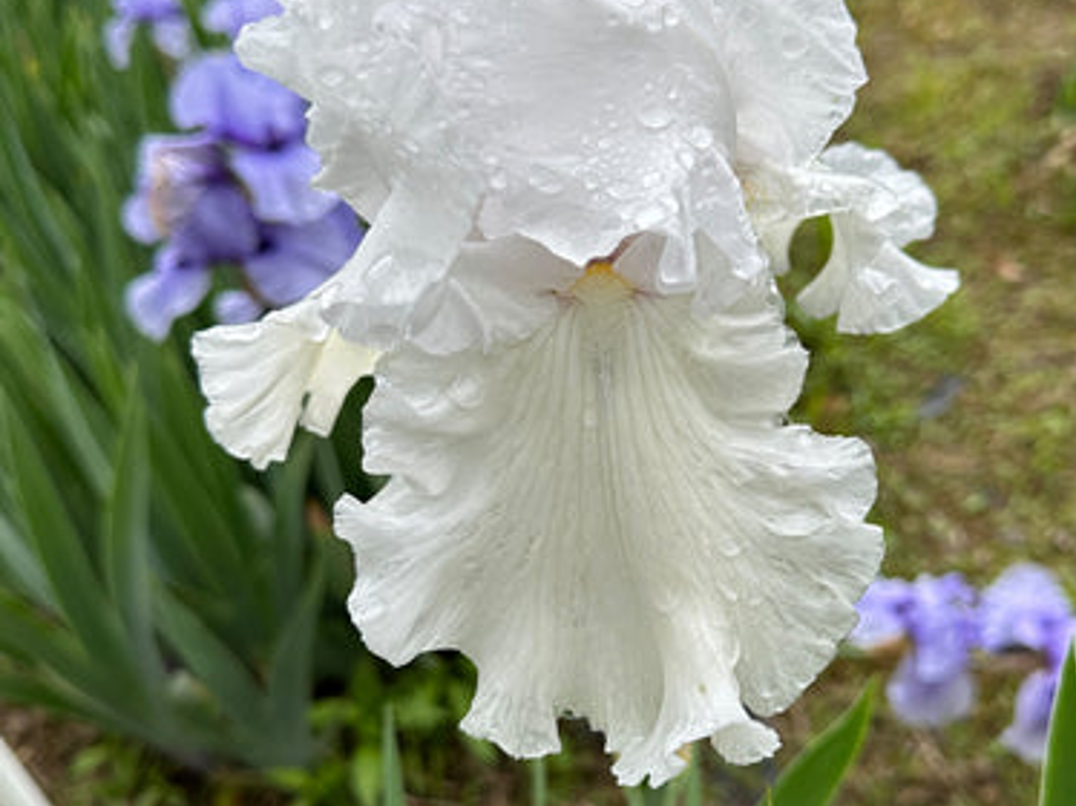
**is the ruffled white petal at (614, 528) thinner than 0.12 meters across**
yes

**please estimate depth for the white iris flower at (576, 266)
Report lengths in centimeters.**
37.2 centimeters

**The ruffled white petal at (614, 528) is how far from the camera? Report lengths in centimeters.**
38.4 centimeters

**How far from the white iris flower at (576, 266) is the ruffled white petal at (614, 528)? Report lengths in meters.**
0.046 meters

